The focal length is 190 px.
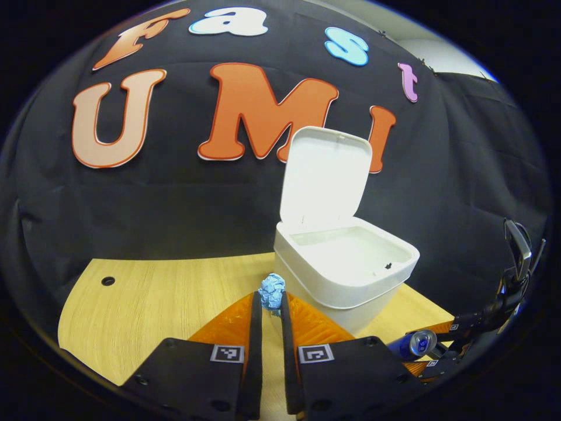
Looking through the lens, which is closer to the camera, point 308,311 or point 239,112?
point 308,311

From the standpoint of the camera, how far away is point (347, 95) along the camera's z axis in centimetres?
46.9

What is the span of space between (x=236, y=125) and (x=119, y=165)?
325 mm

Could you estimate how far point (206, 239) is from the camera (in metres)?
0.55

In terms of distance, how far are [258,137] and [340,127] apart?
27.2 cm

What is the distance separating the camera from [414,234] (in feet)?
2.37

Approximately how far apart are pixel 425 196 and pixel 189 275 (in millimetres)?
1086

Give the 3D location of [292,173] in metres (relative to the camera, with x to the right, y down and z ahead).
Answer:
(0.020, -0.069, 0.304)

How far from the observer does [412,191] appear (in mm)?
733

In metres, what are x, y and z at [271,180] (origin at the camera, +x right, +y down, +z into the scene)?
(-0.025, -0.098, 0.529)

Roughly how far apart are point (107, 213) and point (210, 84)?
484 millimetres

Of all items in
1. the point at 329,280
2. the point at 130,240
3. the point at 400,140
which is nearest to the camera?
the point at 329,280

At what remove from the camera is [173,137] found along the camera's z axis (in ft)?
1.18

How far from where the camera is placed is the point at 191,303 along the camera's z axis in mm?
426

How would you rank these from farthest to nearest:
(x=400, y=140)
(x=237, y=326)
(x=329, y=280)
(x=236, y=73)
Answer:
(x=400, y=140)
(x=236, y=73)
(x=329, y=280)
(x=237, y=326)

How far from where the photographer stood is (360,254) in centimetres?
37.9

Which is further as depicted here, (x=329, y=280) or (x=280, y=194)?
(x=280, y=194)

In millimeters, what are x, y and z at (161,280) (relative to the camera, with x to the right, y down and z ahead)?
(-378, 257, 472)

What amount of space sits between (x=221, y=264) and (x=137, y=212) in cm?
34.8

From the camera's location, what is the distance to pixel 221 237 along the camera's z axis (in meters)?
0.56

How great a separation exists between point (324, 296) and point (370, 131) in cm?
63.2

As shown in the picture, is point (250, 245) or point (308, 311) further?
point (250, 245)

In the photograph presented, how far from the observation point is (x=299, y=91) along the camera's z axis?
41.9 cm
